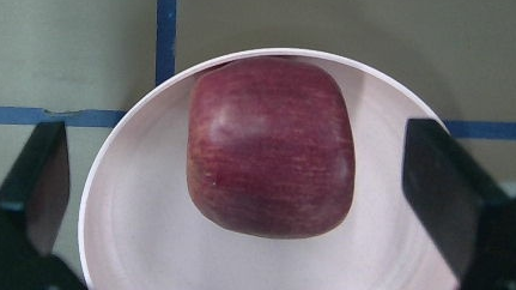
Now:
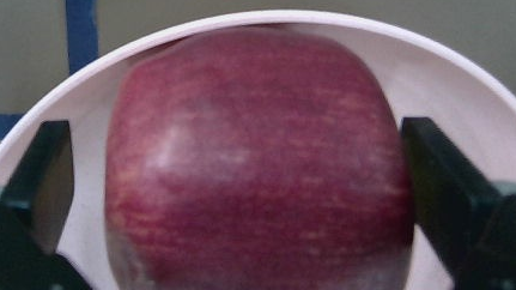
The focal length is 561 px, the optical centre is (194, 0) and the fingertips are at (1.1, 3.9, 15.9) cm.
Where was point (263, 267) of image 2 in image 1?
[272, 175]
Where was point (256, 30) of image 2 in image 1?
[273, 58]
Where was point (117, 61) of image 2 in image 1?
[190, 75]
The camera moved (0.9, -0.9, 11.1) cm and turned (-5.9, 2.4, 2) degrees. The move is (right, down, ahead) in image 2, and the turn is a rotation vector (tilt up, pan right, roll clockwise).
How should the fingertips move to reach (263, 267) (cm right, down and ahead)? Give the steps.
Match in image 1: (272, 175)
Lens distortion: small
Corrected for the turn = (272, 175) rotated by (5.9, -2.4, -2) degrees = (251, 110)
Disparity in y = 110 - 267 = -157 px
Pixels from centre = 110 - 0 = 110 px
Depth = (focal length * move down - pixels from centre * move ahead) / disparity = (561 * (-0.9) - 110 * 11.1) / (-157) = (-504.9 - 1221) / (-157) = -1725.9 / (-157) = 11.0 cm
Right of the camera = (x - centre x) * depth / focal length = (263 - 194) * 11.0 / 561 = 1.4 cm
Down from the camera = (y - centre y) * depth / focal length = (267 - 0) * 11.0 / 561 = 5.2 cm
Offset = (right, down, depth) - fingertips = (1.4, 5.2, 11.0) - (1.1, 3.9, 15.9) = (0.3, 1.3, -4.9) cm
Between the fingers? no
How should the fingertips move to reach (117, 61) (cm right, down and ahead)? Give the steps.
Match in image 1: (190, 75)
Lens distortion: small
Corrected for the turn = (190, 75) rotated by (5.9, -2.4, -2) degrees = (168, 17)
Disparity in x = 168 - 117 = 51 px
Pixels from centre = 168 - 194 = -26 px
Depth = (focal length * move right - pixels from centre * move ahead) / disparity = (561 * 0.9 - (-26) * 11.1) / 51 = (504.9 - (-288.6)) / 51 = 793.5 / 51 = 15.6 cm
Right of the camera = (x - centre x) * depth / focal length = (117 - 194) * 15.6 / 561 = -2.1 cm
Down from the camera = (y - centre y) * depth / focal length = (61 - 0) * 15.6 / 561 = 1.7 cm
Offset = (right, down, depth) - fingertips = (-2.1, 1.7, 15.6) - (1.1, 3.9, 15.9) = (-3.2, -2.2, -0.3) cm
Between the fingers? no
